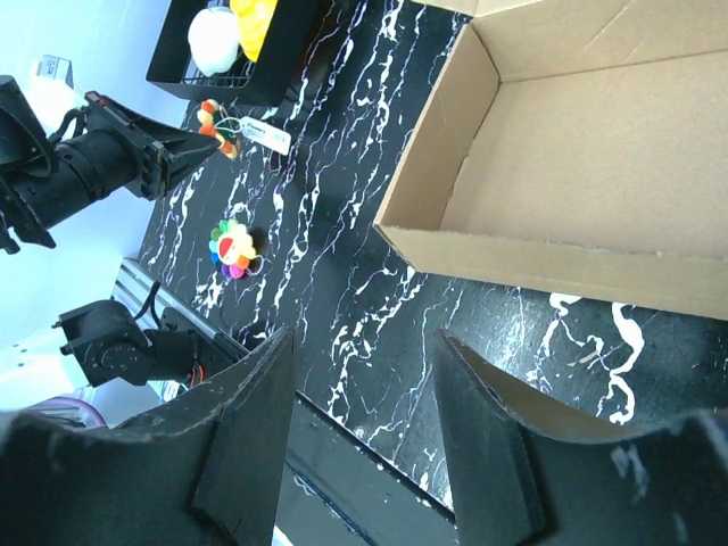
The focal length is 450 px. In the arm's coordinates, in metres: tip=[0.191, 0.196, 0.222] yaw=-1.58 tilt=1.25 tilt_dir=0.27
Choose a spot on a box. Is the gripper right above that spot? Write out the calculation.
Box: pixel (562, 167)
Spot straight below the gripper: (558, 368)
Gap right in the image ≈ 0.025 m
Gap up in the image ≈ 0.136 m
Image right, in the arm's axes = (cos(yaw), sin(yaw)) = (cos(-1.58), sin(-1.58)) = (-0.009, -1.000)
Image up, in the arm's axes = (-sin(yaw), cos(yaw)) = (1.000, -0.009)
Move = gap right · image right + gap up · image up = 0.025 · (-0.009, -1.000) + 0.136 · (1.000, -0.009) = (0.136, -0.026) m
Target = tip + move = (0.191, 0.196) + (0.136, -0.026) = (0.327, 0.170) m
Length of the move = √(0.136² + (-0.026)²) = 0.138 m
Lined up (within 0.02 m)? 0.138 ≥ 0.02, so no
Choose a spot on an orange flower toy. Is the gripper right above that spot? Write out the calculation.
Orange flower toy: pixel (216, 124)
Spot straight below the gripper: (558, 368)
Gap right in the image ≈ -0.310 m
Gap up in the image ≈ 0.279 m
Image right, in the arm's axes = (cos(yaw), sin(yaw)) = (cos(-1.58), sin(-1.58)) = (-0.009, -1.000)
Image up, in the arm's axes = (-sin(yaw), cos(yaw)) = (1.000, -0.009)
Move = gap right · image right + gap up · image up = -0.310 · (-0.009, -1.000) + 0.279 · (1.000, -0.009) = (0.282, 0.307) m
Target = tip + move = (0.191, 0.196) + (0.282, 0.307) = (0.473, 0.503) m
Length of the move = √(0.282² + 0.307²) = 0.417 m
Lined up (within 0.02 m)? 0.417 ≥ 0.02, so no
